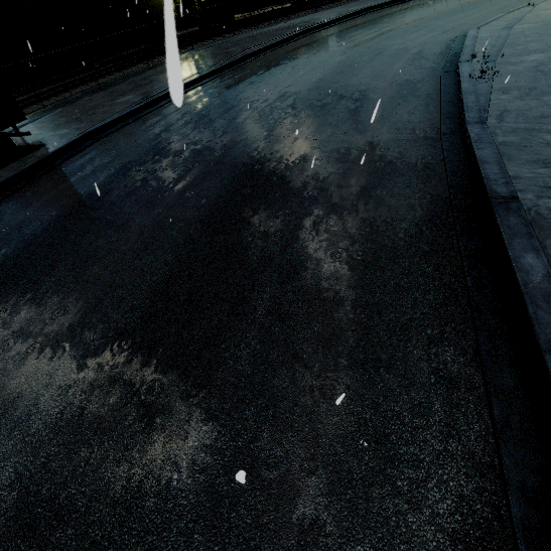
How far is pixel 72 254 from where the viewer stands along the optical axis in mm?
5876

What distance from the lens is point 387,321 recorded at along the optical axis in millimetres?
3486

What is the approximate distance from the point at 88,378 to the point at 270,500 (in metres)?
2.50

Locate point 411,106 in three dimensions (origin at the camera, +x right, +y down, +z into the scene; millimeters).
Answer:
(3344, -4168, 7582)

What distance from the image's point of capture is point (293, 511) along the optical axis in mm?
2520

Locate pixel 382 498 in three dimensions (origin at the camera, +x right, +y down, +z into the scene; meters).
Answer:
(0.79, 1.63, 2.45)

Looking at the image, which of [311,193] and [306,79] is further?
[306,79]

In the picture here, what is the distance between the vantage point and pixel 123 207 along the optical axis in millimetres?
6834

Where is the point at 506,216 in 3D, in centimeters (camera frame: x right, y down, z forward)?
(283, -74, 382)

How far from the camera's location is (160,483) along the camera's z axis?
9.41 feet

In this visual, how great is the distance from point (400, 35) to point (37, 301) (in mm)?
16532

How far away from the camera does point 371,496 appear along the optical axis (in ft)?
8.12

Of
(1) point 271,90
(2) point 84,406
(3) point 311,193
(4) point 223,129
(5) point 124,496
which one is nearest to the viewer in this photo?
(5) point 124,496

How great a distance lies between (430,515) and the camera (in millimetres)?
2321

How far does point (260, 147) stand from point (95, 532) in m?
7.20

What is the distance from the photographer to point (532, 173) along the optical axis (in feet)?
14.2

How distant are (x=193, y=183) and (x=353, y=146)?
3513 mm

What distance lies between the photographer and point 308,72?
1199 cm

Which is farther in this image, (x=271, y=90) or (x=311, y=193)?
(x=271, y=90)

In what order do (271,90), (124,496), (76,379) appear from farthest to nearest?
(271,90) > (76,379) > (124,496)

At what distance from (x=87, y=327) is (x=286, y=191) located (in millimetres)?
3819

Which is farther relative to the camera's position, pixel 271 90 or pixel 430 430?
pixel 271 90

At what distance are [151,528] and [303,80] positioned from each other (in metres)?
12.7
